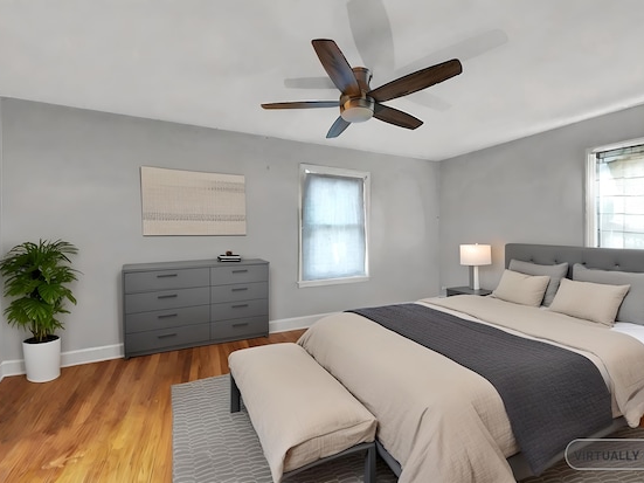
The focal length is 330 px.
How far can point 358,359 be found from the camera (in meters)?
1.98

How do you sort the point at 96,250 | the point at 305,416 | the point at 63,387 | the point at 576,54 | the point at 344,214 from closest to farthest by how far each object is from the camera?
the point at 305,416 < the point at 576,54 < the point at 63,387 < the point at 96,250 < the point at 344,214

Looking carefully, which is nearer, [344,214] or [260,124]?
[260,124]

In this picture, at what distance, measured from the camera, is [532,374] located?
1.67 metres

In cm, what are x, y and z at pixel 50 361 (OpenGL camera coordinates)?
(-229, -102, -296)

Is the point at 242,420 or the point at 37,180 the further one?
the point at 37,180

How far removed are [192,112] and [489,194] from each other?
3.76 m

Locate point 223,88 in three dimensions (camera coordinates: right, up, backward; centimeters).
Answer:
(-79, 124, -276)

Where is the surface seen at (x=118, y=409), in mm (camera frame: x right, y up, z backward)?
(-1435, -1194, -2451)

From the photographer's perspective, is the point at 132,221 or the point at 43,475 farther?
the point at 132,221

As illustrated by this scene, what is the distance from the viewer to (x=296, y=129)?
150 inches

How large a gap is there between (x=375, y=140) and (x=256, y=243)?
1.99 metres

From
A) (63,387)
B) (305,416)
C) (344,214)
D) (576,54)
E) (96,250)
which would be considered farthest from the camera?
(344,214)

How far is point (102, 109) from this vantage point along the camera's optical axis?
332 cm

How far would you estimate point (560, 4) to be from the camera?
1.67m

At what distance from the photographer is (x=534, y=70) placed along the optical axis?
7.73ft

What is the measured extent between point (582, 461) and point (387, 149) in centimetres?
385

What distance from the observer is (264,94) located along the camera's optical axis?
9.35ft

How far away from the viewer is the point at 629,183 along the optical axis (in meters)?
3.06

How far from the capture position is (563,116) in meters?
3.25

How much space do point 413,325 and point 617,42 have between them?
7.34ft

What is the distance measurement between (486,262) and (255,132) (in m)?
3.32

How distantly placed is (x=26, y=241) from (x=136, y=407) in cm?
190
